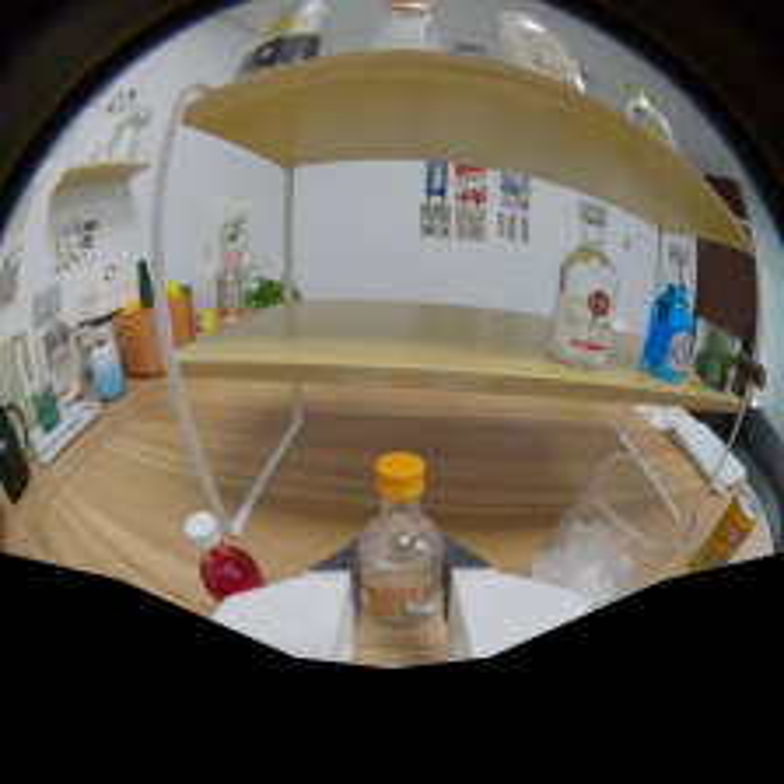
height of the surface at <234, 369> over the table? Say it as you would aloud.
Fifteen centimetres.
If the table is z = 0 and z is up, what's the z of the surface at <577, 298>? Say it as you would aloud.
Twenty centimetres.
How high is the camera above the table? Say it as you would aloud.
Twenty-one centimetres.
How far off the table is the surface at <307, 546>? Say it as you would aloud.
Zero centimetres.
